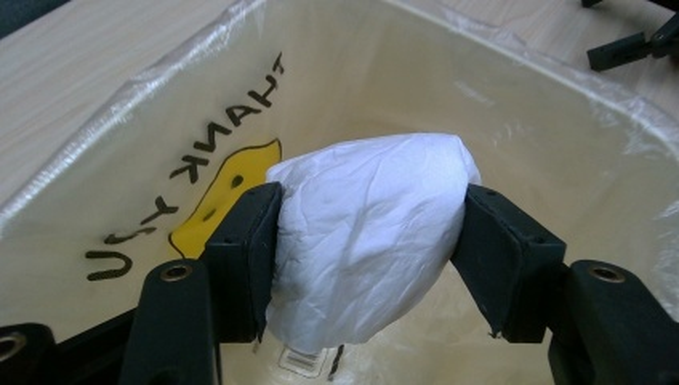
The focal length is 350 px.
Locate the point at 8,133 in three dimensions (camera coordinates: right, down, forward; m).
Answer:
(-0.252, -0.045, 0.263)

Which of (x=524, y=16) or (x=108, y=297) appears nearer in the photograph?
(x=108, y=297)

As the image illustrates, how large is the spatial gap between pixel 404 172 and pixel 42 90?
333 mm

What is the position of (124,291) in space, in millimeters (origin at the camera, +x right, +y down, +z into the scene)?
(-76, 34, 121)

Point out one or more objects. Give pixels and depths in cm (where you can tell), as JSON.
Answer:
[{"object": "crumpled white paper wad", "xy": [369, 241], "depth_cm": 8.7}, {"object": "clear plastic liner", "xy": [561, 97]}]

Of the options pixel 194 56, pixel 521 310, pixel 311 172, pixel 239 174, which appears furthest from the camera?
pixel 239 174

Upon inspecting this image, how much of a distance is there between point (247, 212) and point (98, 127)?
5.6 centimetres

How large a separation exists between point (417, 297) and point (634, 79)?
37.1cm

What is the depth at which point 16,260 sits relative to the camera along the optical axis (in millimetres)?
90

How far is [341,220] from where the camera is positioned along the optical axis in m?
0.087

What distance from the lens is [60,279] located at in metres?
0.100

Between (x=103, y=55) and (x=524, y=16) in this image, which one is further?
(x=524, y=16)

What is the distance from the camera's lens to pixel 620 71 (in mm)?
329

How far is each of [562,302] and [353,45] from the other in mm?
127

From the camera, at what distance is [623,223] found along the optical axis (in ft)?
0.364

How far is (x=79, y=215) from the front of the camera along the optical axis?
103 millimetres

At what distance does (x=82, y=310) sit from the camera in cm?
10.3

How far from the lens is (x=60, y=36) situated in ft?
1.018
